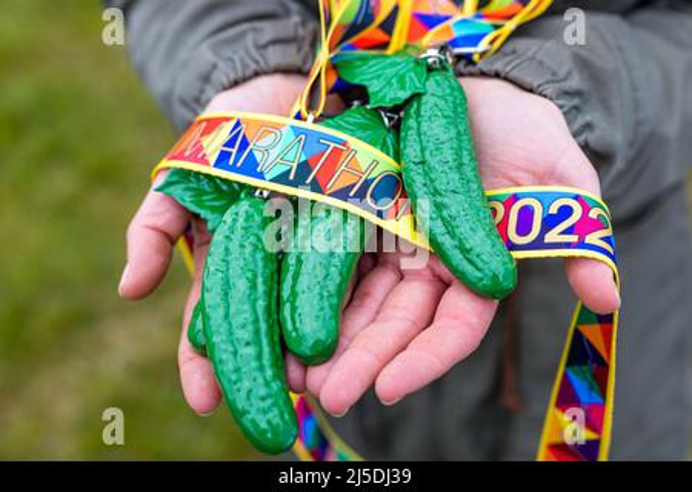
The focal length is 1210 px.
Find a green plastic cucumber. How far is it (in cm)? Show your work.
Pixel: (326, 266)
Endpoints: (296, 355), (369, 109)
Size in the image = sqrt((369 - 296)^2 + (355 - 109)^2) = 257 px
True size ≈ 9.0 cm
Distance = focal length * true size / size in the image = 1210 * 9.0 / 257 = 42.4 cm
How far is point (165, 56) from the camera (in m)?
0.520
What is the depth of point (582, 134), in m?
0.457
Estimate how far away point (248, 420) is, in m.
0.403
